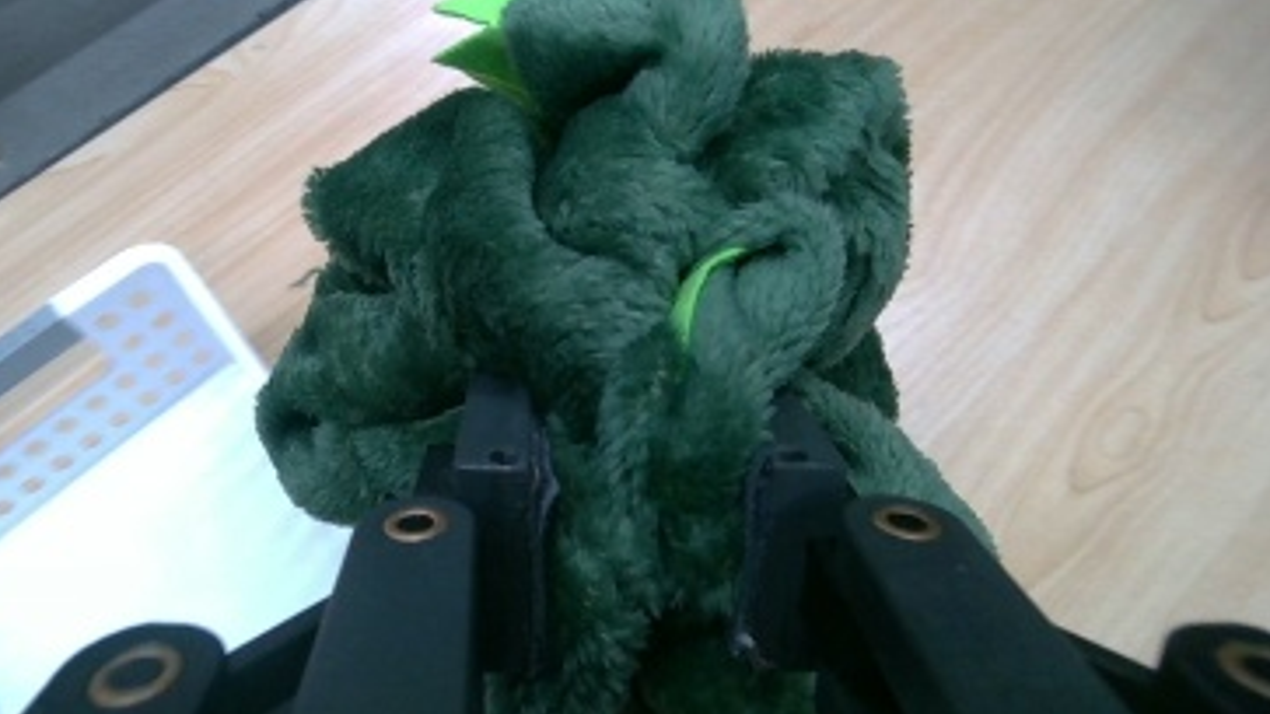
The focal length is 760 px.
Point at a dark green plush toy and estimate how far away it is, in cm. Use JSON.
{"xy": [614, 232], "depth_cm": 8.0}
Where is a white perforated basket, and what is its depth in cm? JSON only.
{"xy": [120, 523], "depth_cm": 31.5}
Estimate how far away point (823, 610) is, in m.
0.07
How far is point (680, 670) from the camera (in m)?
0.08
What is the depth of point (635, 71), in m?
0.08
